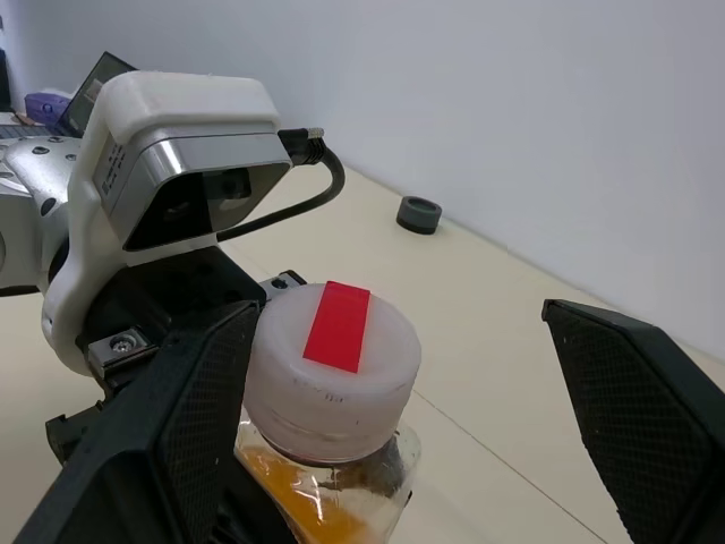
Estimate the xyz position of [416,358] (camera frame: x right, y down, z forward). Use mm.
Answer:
(15, 21, 107)

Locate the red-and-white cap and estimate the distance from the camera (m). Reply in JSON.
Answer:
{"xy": [332, 346], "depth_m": 0.103}

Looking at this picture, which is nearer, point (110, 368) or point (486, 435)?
point (110, 368)

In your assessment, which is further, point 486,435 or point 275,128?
point 486,435

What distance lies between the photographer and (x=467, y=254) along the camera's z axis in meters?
0.643

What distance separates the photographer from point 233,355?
0.085m

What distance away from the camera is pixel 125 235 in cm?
11.7

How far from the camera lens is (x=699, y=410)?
0.201 feet

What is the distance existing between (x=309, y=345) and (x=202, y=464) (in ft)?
0.126

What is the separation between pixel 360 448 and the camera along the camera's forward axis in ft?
0.342

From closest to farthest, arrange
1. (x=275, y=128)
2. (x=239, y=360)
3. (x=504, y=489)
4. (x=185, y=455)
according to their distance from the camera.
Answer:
(x=185, y=455), (x=239, y=360), (x=275, y=128), (x=504, y=489)

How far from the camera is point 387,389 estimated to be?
0.097m

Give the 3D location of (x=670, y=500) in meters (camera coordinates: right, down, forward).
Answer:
(0.045, 0.033, 0.063)

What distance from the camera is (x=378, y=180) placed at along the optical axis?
781 mm

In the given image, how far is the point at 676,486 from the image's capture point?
6.2 centimetres

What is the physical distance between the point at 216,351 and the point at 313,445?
0.127 feet

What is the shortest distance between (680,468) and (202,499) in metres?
0.070
